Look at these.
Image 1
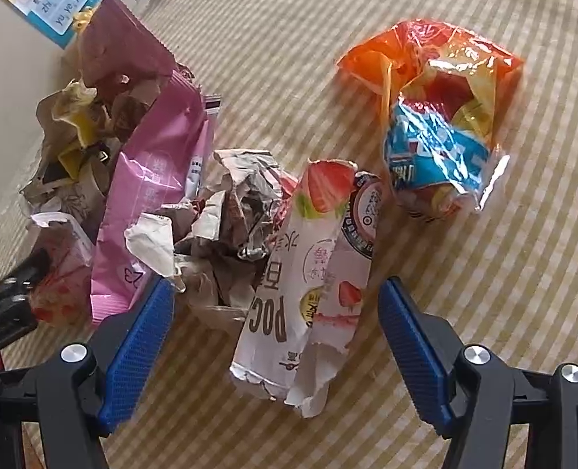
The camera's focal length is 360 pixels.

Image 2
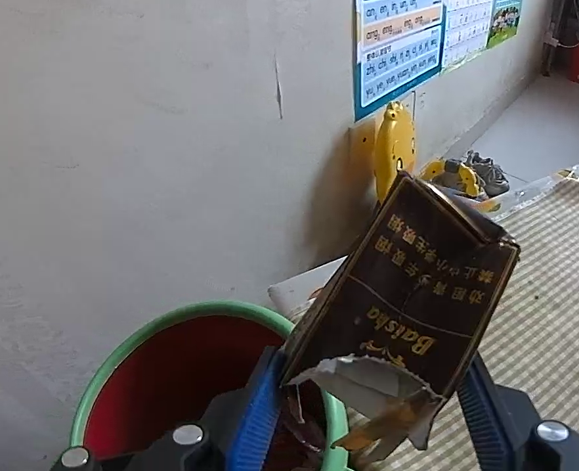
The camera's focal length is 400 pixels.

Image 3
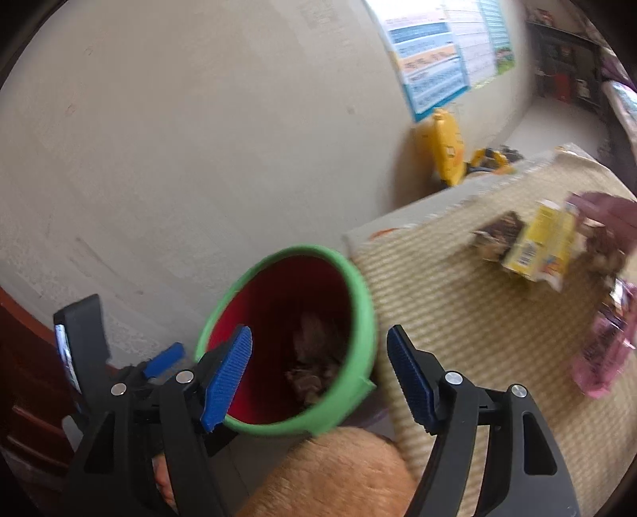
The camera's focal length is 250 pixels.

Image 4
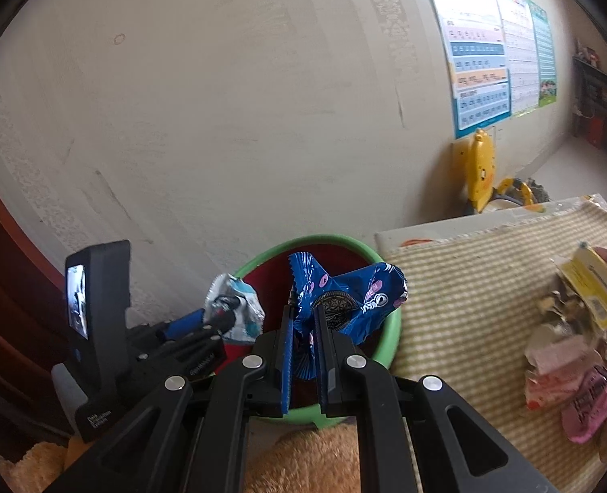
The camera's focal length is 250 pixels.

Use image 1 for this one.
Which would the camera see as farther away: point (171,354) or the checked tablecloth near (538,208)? Point (171,354)
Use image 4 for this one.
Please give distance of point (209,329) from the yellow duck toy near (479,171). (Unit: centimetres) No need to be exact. 71 centimeters
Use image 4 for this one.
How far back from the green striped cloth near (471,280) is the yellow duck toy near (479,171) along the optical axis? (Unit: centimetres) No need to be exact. 29 centimeters
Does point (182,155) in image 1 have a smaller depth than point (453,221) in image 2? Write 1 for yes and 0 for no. 0
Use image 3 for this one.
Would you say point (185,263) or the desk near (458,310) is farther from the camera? Point (185,263)
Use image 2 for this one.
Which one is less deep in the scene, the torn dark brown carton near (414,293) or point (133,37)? The torn dark brown carton near (414,293)
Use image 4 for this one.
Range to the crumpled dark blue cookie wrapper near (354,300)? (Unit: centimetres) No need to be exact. 14 centimeters
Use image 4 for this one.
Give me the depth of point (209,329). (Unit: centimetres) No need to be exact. 18 centimeters
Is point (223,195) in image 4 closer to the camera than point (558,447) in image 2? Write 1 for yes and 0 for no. 0
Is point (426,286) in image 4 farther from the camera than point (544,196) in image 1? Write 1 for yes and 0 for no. 1
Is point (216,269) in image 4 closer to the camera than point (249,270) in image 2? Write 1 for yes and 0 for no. 1
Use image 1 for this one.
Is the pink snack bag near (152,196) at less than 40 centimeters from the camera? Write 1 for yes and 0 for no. 1
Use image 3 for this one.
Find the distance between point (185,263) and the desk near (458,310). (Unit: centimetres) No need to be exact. 47 centimeters
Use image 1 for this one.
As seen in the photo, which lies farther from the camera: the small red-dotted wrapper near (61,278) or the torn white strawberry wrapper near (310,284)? The small red-dotted wrapper
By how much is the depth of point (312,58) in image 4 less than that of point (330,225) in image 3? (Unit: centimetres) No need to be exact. 26 centimeters
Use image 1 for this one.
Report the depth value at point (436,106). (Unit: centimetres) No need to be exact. 12 centimeters
